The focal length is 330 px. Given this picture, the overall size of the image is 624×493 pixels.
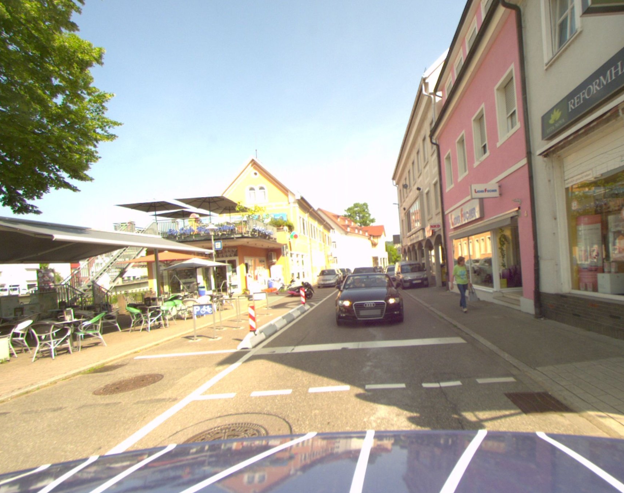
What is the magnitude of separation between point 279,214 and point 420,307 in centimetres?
1776

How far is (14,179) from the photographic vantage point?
9593mm

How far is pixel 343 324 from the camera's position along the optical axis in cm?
812

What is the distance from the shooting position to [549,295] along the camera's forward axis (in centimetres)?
639

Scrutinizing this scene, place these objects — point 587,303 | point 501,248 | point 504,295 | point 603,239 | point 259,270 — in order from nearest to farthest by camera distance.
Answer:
1. point 587,303
2. point 603,239
3. point 504,295
4. point 501,248
5. point 259,270

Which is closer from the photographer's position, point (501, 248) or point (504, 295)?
point (504, 295)

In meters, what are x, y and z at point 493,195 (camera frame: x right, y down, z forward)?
(5.26, -1.48, 8.80)

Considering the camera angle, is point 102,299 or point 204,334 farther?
point 102,299

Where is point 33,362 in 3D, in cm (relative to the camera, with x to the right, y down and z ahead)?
(-576, 250, 815)

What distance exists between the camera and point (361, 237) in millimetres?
78938

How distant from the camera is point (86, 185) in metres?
10.3

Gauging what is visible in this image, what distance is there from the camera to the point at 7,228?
31.4ft

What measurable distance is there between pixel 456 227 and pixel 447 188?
247 cm

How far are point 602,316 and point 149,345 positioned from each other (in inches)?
396

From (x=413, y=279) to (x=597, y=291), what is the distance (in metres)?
13.6

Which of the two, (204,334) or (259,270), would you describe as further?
(259,270)

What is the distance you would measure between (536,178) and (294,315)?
8.07 metres

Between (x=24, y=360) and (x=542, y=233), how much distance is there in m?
12.8

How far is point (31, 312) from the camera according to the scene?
14.0 metres

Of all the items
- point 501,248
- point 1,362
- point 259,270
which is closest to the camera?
point 1,362

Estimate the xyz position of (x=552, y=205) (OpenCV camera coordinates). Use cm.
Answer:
(503, -86, 616)

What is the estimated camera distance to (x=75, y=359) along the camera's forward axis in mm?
8654

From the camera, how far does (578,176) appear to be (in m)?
5.53
